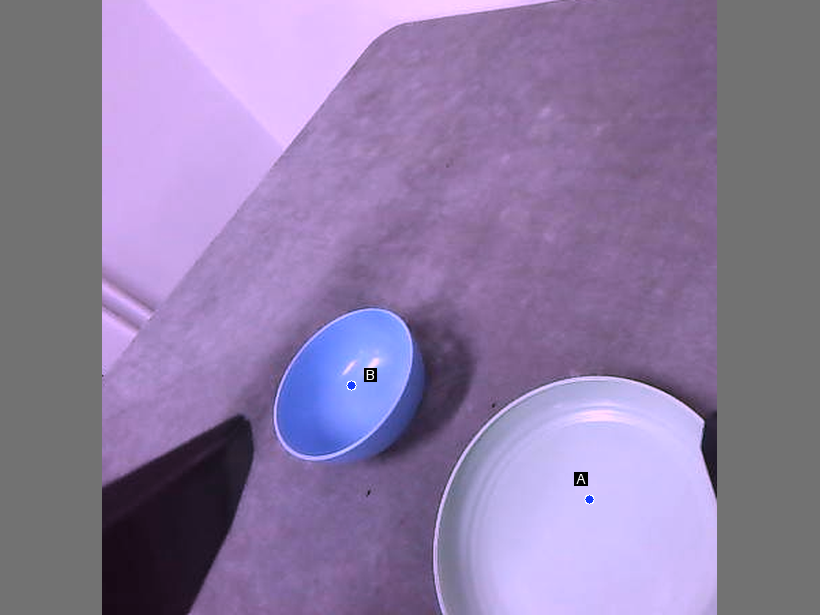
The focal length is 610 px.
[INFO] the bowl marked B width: 132 mm
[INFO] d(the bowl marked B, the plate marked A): 249 mm
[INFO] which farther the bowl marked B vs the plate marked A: The bowl
